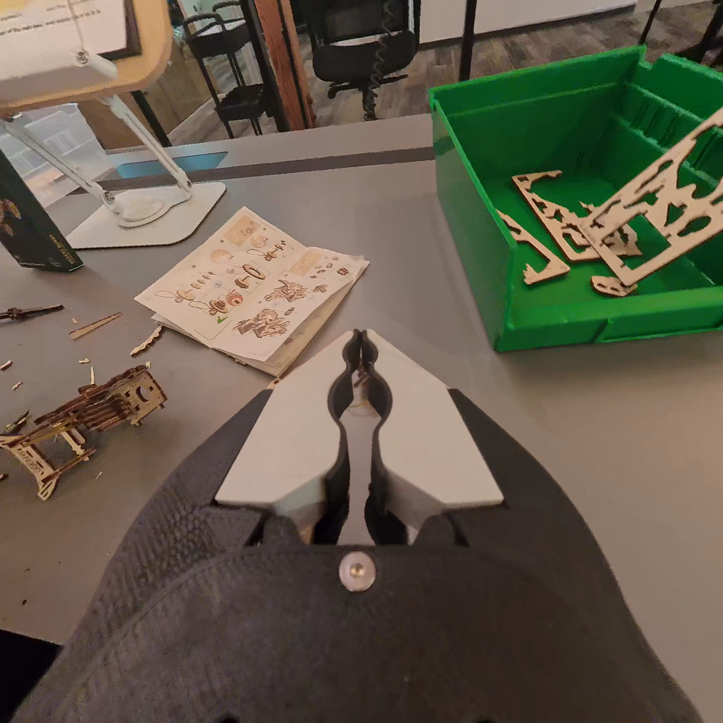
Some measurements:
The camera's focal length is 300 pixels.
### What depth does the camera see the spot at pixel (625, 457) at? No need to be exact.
19 centimeters

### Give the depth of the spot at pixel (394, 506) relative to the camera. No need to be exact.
7 centimeters

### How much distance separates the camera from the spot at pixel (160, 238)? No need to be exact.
43 centimeters

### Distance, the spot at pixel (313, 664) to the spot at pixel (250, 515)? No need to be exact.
3 centimeters

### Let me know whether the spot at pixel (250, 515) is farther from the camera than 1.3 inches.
Yes

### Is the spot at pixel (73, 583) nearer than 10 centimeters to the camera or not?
No

